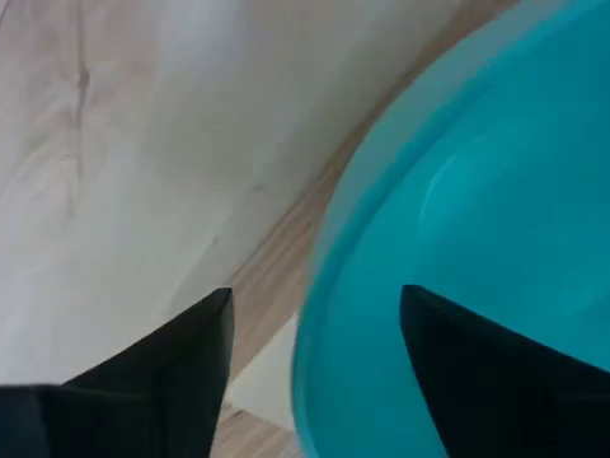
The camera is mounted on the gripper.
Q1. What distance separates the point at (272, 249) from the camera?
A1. It's about 5.9 inches away.

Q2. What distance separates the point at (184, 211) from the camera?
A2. It's about 5.5 inches away.

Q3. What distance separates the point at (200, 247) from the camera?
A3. It's about 5.8 inches away.

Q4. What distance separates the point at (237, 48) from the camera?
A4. It's about 4.6 inches away.

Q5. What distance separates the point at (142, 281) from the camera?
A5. It's about 6.0 inches away.

